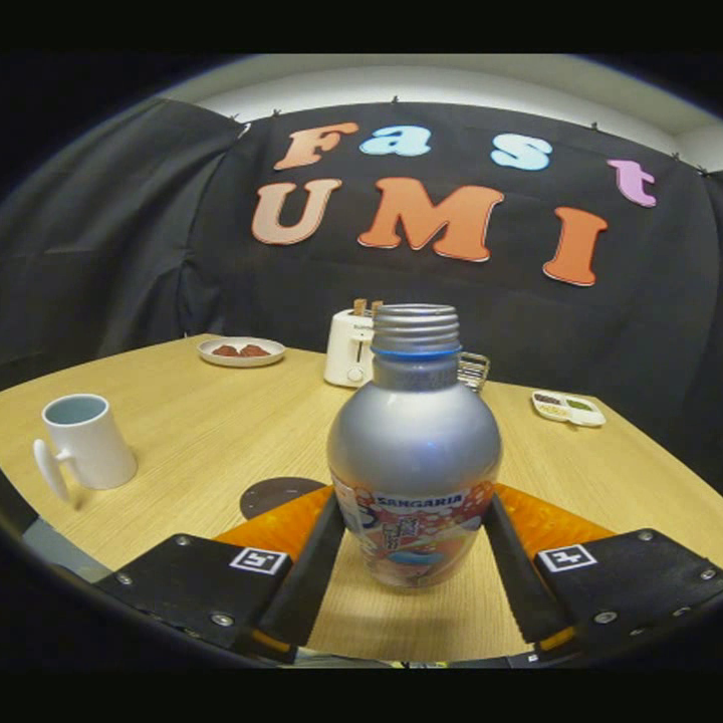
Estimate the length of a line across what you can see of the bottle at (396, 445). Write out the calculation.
Physical span ≈ 6.4 cm
Endpoints: (327, 445), (501, 445)
Span in the image = 501 - 327 = 174 px
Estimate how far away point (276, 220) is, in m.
0.940
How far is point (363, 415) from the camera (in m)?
0.110
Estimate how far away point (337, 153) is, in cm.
85.6
